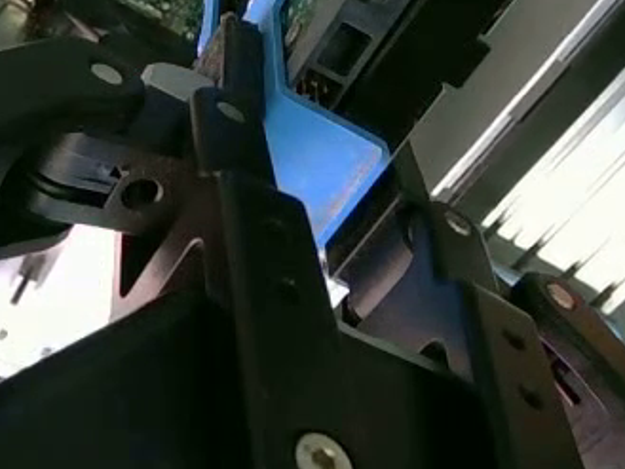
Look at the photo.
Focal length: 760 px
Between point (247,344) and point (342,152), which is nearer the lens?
point (247,344)
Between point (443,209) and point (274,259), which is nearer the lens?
point (274,259)
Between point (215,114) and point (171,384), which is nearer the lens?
point (171,384)
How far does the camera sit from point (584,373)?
116 mm
